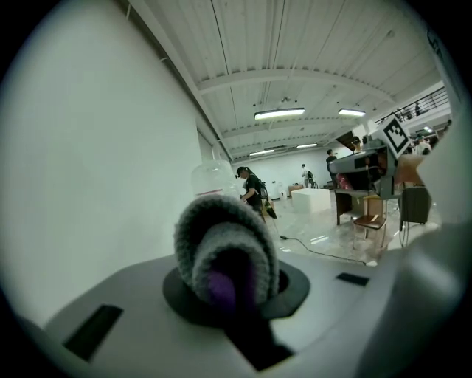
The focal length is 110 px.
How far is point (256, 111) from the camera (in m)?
2.299
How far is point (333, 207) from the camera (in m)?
2.605
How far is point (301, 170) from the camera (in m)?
4.419
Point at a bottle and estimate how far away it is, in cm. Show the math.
Pixel: (214, 175)
Edge pixels: (191, 176), (236, 180)
Apparent size = √((236 - 191)² + (180 - 176)²) = 45 px
Real size ≈ 25.5 cm
Distance from the camera = focal length · real size / apparent size = 110 · 25.5 / 45 = 62.3 cm
